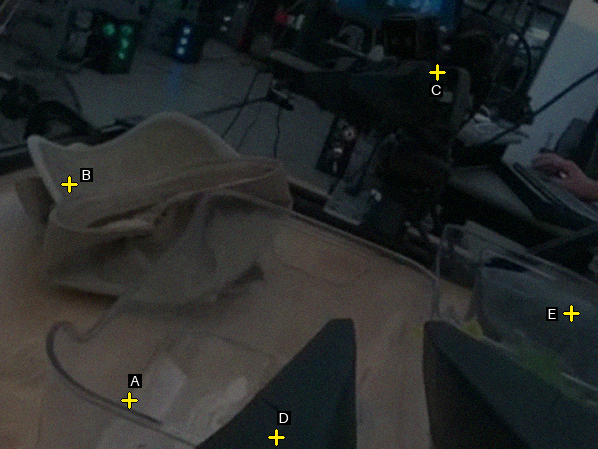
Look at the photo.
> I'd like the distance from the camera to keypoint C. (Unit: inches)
22.9 in
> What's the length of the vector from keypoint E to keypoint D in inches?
22.9 in
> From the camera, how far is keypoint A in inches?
13.9 in
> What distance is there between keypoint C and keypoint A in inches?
16.3 in
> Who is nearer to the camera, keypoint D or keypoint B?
Keypoint D
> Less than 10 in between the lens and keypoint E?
No
